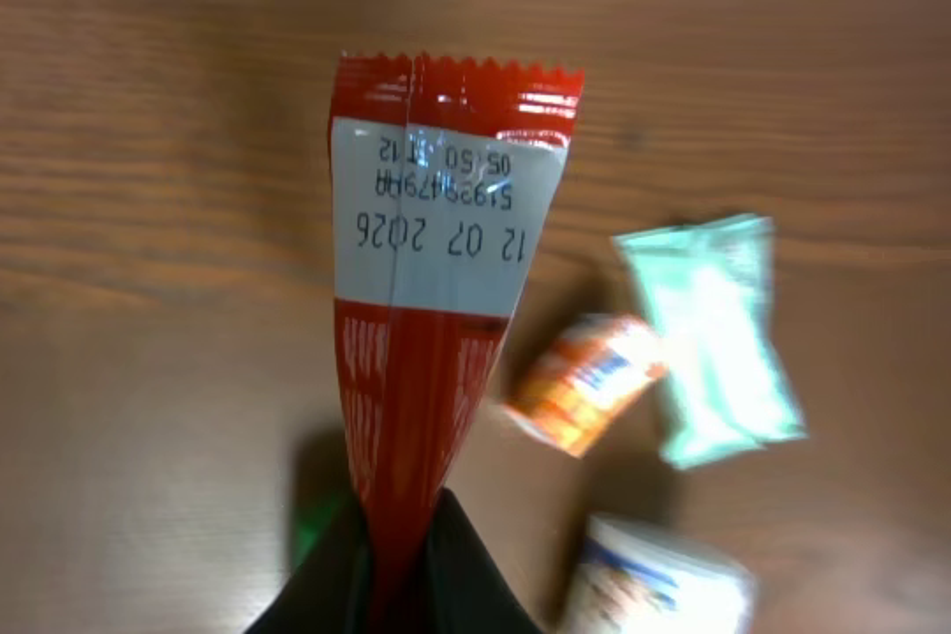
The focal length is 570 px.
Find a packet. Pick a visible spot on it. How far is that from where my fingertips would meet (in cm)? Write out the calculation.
Where the fingertips would meet: at (387, 520), depth ≈ 9.5 cm
Packet: at (451, 129), depth ≈ 7.4 cm
Forward = object depth - fingertip depth = 7.4 - 9.5 = -2.1 cm
Right of the fingertips ≈ 0.9 cm
Down from the fingertips ≈ -5.8 cm
Straight-line distance = sqrt(forward^2 + right^2 + down^2) = sqrt((-2.1)^2 + 0.9^2 + (-5.8)^2) = 6.2 cm
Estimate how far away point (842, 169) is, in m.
0.36
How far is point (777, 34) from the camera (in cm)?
35.0
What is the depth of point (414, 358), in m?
0.08
